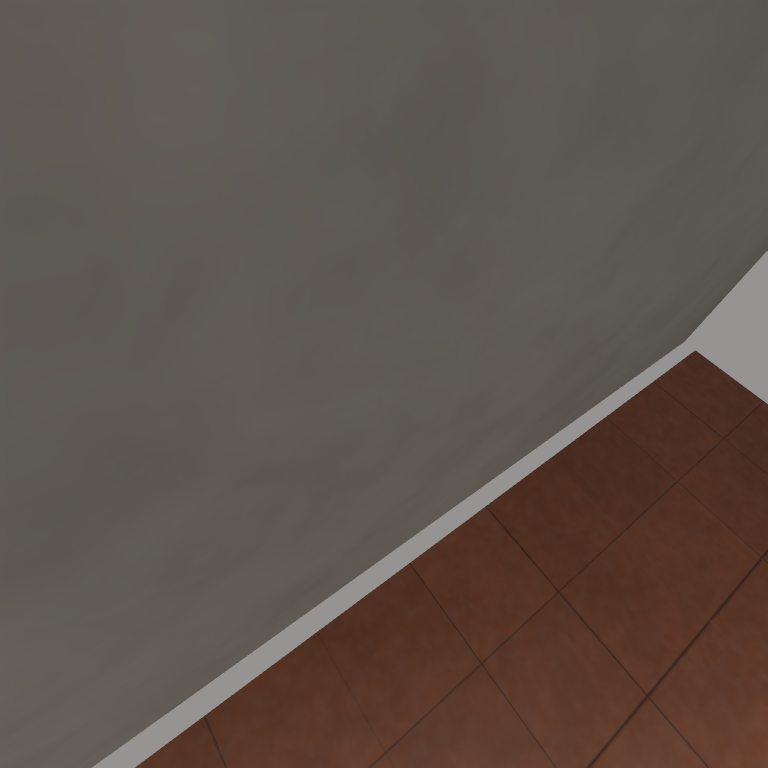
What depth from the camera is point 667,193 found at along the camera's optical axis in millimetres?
902

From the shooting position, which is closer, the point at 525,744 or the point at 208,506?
the point at 208,506

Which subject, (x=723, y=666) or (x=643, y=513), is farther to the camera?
(x=643, y=513)

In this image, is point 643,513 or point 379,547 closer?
point 379,547

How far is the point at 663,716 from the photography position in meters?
1.55

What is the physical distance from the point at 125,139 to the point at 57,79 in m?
0.04

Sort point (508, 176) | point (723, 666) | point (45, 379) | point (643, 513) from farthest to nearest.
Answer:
point (643, 513) → point (723, 666) → point (508, 176) → point (45, 379)

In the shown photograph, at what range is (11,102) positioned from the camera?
249 millimetres

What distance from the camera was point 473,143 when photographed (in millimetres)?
483

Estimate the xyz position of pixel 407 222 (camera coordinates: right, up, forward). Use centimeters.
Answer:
(2.5, 17.5, 50.8)

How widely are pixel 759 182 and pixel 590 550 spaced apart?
1.35 meters

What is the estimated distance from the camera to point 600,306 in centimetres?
116.2

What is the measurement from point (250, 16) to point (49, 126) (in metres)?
0.14

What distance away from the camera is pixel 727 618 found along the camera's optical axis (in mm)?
1750

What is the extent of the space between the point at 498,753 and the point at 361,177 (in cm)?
171.7

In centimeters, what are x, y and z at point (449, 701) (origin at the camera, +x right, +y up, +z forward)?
(21.2, -102.6, 151.8)

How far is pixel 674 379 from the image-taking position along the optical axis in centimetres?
243.5

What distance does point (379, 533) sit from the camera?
1447mm

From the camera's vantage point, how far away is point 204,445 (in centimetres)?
57.2

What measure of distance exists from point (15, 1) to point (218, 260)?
0.632ft

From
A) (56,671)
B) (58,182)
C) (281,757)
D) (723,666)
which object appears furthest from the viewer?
(723,666)

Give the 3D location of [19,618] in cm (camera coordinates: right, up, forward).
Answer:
(-46.1, -29.7, 59.4)

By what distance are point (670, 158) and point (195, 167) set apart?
2.655ft
